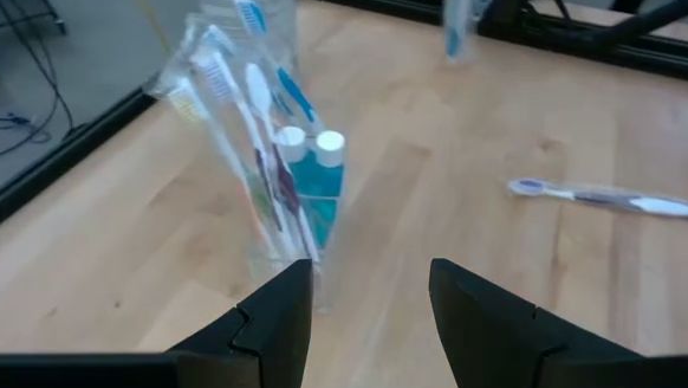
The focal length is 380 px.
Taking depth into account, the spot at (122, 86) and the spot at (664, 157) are 2198 millimetres apart.
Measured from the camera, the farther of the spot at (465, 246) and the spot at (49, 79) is the spot at (49, 79).
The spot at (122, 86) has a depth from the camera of 1952 millimetres.
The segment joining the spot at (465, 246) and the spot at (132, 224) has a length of 317 millimetres.
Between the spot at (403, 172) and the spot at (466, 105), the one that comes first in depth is the spot at (403, 172).
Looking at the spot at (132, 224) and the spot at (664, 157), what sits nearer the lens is the spot at (132, 224).
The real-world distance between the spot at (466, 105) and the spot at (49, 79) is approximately 2326 millimetres.
